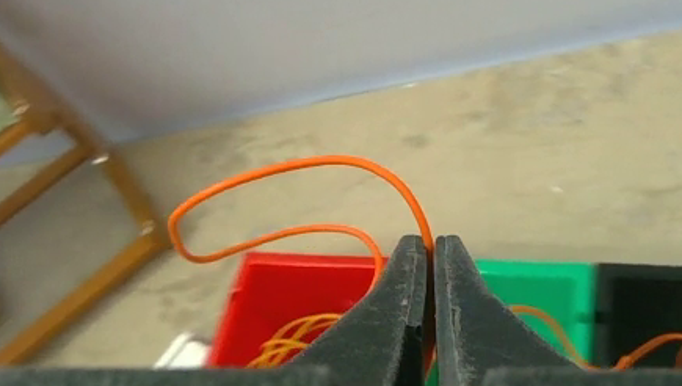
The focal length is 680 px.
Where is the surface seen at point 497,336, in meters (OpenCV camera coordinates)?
(0.020, 0.019, 0.087)

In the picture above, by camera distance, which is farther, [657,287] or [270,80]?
[270,80]

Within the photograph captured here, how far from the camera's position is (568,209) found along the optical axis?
0.499 metres

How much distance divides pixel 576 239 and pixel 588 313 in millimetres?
122

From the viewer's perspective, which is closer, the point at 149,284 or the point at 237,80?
the point at 149,284

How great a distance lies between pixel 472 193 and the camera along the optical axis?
542 millimetres

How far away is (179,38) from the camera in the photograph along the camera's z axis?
2.064ft

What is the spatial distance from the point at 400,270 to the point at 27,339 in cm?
56.9

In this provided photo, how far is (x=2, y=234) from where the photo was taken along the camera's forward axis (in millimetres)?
730

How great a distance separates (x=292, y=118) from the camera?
0.671 meters

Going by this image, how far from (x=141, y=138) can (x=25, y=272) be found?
0.549ft

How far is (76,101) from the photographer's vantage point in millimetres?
710

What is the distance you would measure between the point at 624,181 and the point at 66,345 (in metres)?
0.485

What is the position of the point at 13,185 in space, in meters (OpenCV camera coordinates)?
(-0.345, -0.008, 0.779)

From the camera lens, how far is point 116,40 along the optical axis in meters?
0.636

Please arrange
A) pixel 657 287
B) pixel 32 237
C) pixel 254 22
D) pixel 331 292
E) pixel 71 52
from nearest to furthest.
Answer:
pixel 657 287 < pixel 331 292 < pixel 254 22 < pixel 71 52 < pixel 32 237

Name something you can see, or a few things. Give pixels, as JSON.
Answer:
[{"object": "orange cable", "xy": [279, 170]}]

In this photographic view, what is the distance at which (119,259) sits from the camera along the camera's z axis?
61.9cm
